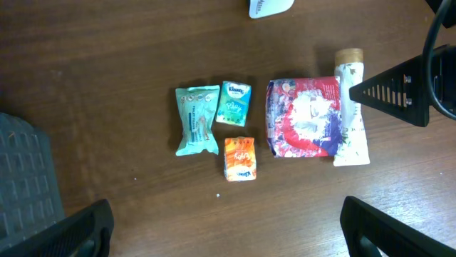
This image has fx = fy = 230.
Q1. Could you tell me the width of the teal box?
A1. Around 51 mm

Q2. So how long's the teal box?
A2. Around 75 mm

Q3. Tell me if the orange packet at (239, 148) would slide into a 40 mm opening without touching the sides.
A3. No

